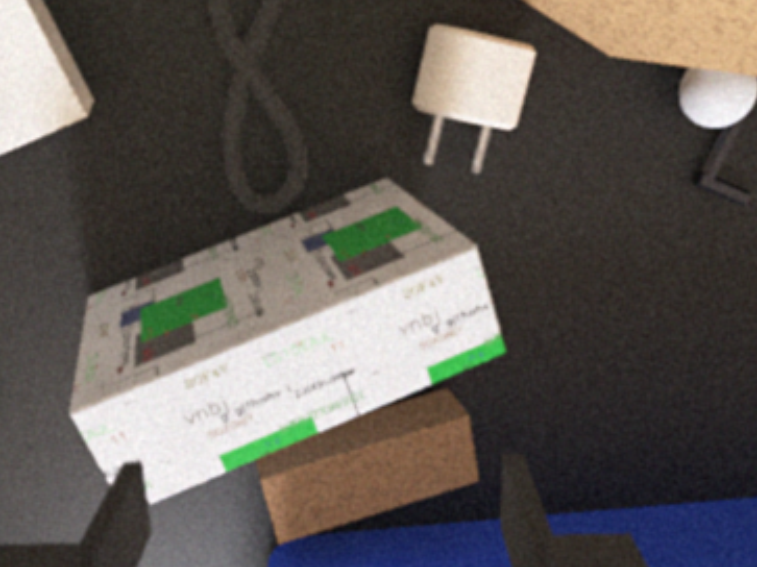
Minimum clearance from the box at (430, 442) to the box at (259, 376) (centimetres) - 4.9 cm
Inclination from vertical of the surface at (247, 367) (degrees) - 90°
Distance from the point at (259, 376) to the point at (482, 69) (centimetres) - 13.5 cm
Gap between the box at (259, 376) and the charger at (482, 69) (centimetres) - 1.3 cm
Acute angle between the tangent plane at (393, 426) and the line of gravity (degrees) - 1°
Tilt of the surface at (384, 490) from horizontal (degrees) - 0°
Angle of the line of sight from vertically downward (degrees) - 25°
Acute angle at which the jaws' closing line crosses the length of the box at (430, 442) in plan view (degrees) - 9°
